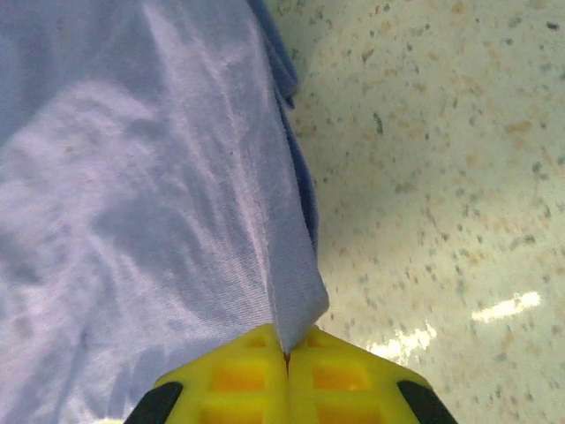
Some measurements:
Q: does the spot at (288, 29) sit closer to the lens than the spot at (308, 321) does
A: no
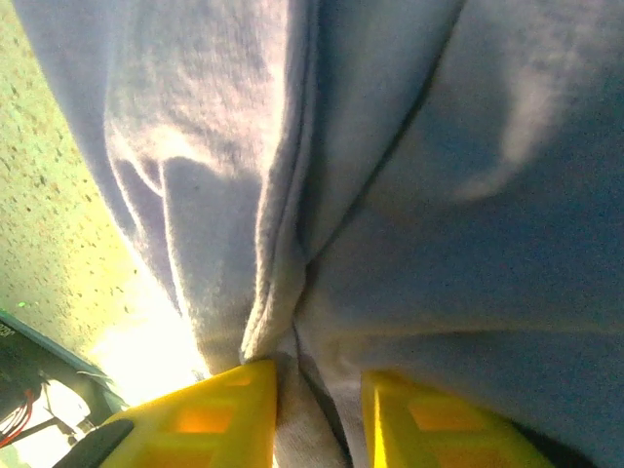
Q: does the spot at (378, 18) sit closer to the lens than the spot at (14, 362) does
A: yes
